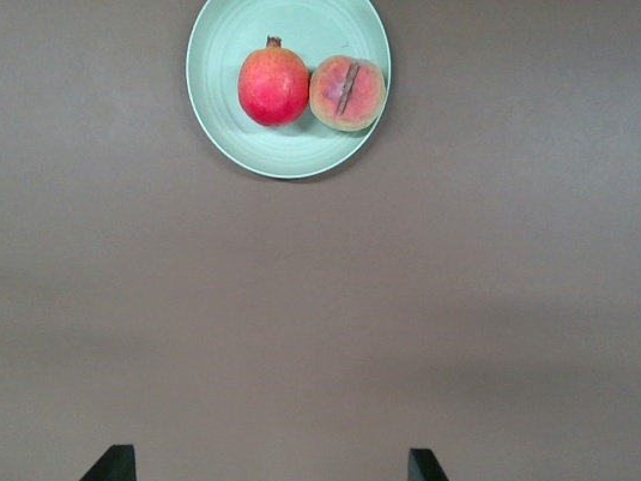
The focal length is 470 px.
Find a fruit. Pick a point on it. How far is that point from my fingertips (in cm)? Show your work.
Where the fingertips would meet: pixel (275, 458), depth ≈ 16.4 cm
Fruit: pixel (272, 86), depth ≈ 47.5 cm
Ahead = object depth − fingertip depth = 47.5 − 16.4 = 31.1 cm
Right of the fingertips ≈ -2.4 cm
Down from the fingertips ≈ -26.8 cm
Total distance = √(ahead² + right² + down²) = √(31.1² + (-2.4)² + (-26.8)²) = 41.1 cm
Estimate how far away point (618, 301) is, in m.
0.567
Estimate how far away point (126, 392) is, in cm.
62.7
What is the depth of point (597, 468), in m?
0.614
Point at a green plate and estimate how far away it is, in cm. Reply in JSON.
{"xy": [318, 29], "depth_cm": 51.9}
